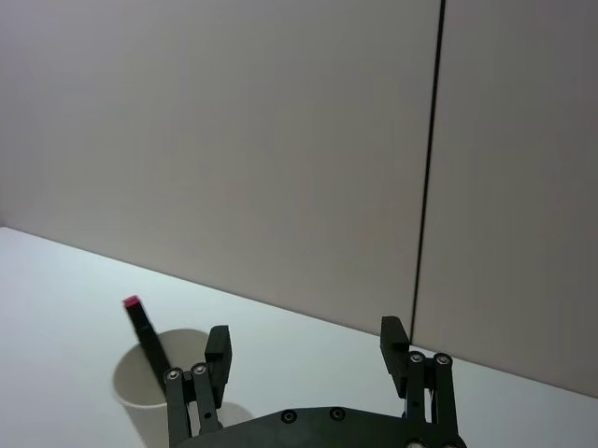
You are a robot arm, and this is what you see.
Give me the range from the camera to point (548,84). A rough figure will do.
12 inches
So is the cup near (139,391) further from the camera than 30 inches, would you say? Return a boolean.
false
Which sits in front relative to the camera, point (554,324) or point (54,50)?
point (554,324)
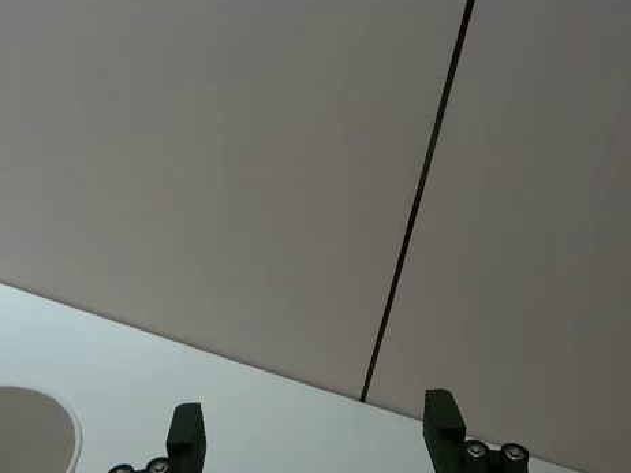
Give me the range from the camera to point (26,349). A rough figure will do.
18 inches
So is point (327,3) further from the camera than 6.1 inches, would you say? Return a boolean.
true
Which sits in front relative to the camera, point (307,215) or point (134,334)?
point (307,215)
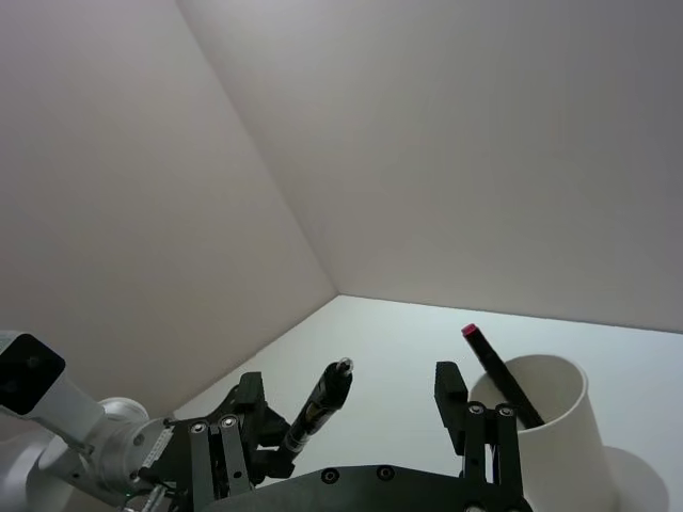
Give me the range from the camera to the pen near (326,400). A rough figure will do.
7 inches
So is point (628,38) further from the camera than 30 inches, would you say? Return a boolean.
false
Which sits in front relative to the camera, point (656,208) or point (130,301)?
point (656,208)
